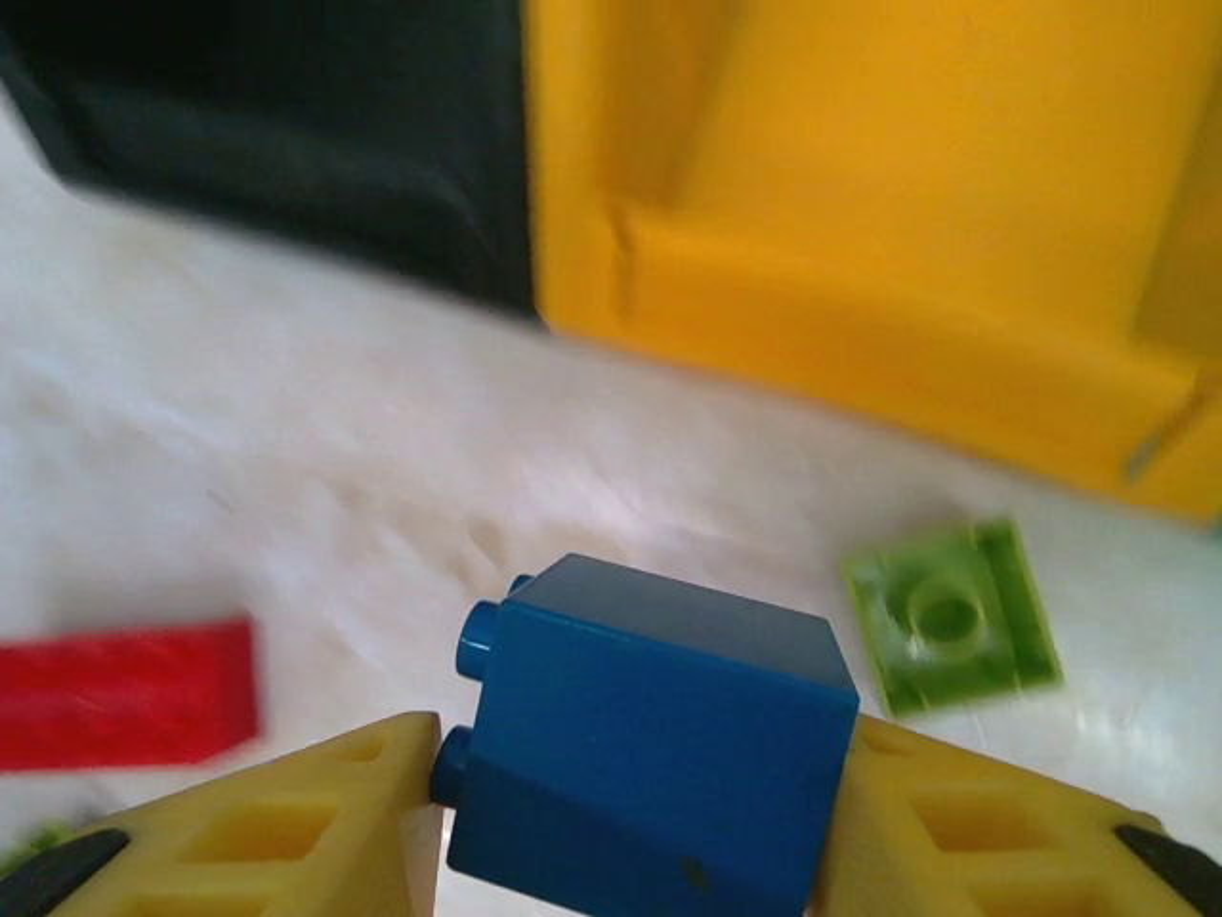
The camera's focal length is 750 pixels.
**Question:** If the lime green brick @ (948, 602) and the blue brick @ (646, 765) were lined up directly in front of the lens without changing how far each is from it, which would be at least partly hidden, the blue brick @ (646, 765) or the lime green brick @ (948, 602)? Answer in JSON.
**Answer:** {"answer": "the lime green brick"}

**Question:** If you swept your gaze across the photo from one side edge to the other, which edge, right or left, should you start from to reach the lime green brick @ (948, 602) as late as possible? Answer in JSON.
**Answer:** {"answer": "left"}

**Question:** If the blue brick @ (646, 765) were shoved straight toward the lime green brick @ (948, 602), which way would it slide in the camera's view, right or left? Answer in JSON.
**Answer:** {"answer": "right"}

